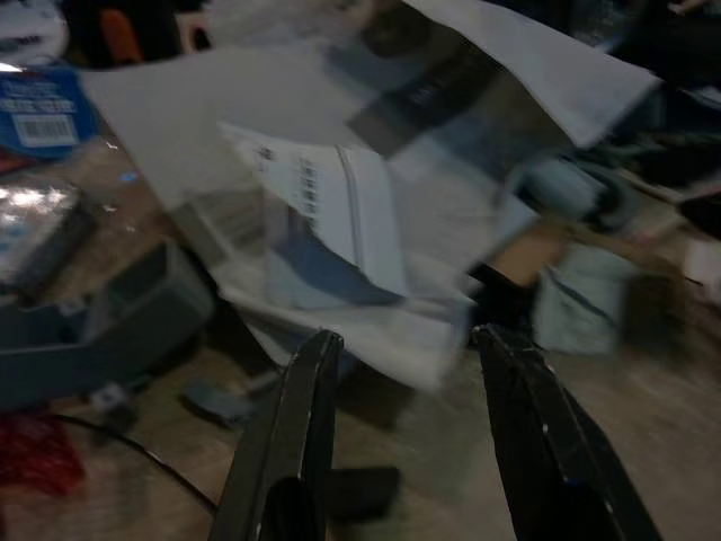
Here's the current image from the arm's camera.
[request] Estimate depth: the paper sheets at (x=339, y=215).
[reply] 8.0 inches
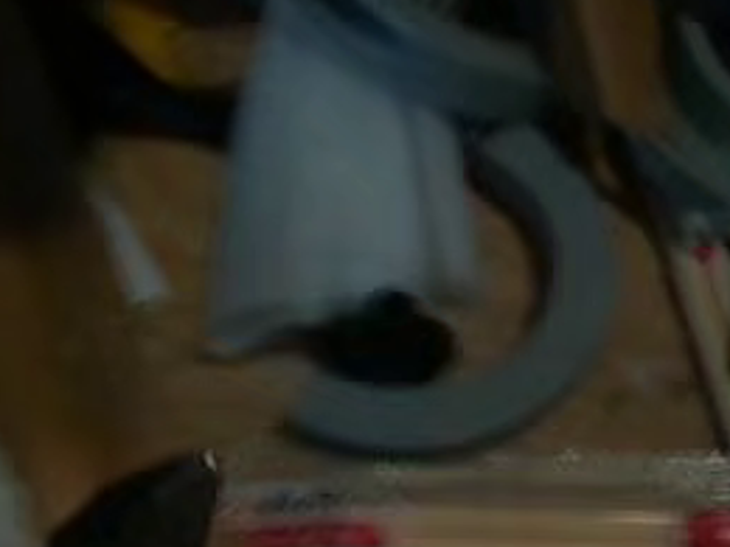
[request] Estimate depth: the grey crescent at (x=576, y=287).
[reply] 6.4 inches
